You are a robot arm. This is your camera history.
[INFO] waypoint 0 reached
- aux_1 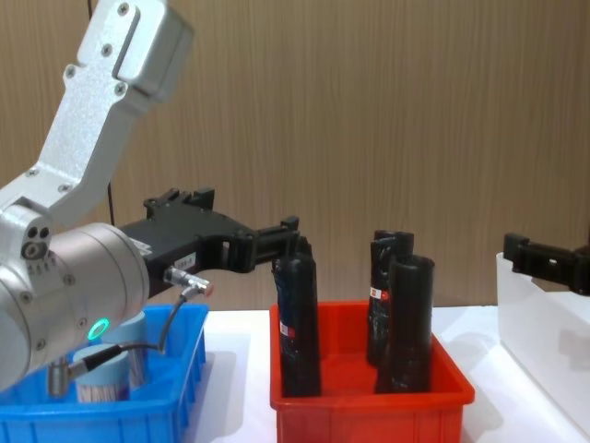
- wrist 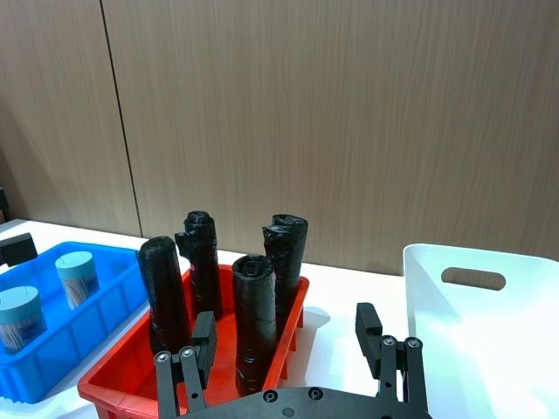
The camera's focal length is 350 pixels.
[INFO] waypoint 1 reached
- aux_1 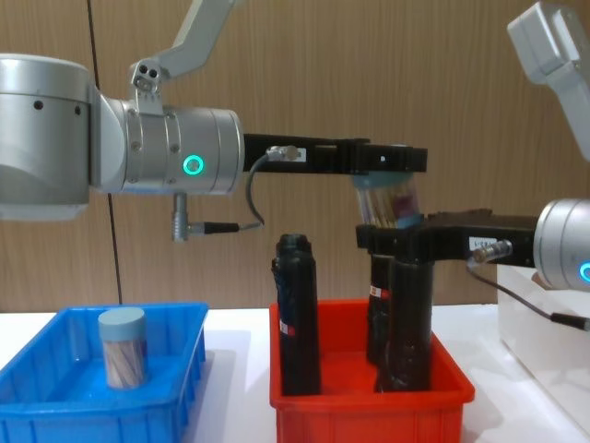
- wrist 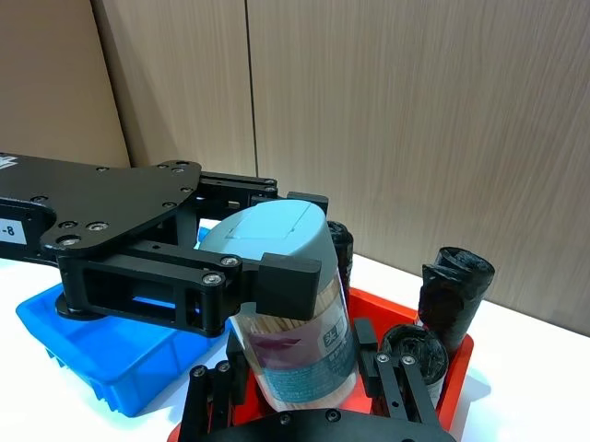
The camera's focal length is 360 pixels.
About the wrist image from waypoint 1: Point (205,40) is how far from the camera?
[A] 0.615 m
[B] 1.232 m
[A]
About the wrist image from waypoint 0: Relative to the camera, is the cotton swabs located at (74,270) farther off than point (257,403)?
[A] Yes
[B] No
[A]
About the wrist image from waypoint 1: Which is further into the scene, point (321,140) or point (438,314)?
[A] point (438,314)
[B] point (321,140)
[B]
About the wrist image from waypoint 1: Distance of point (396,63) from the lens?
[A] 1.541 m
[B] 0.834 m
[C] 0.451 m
[C]
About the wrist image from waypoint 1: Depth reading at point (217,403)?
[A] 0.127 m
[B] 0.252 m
[A]
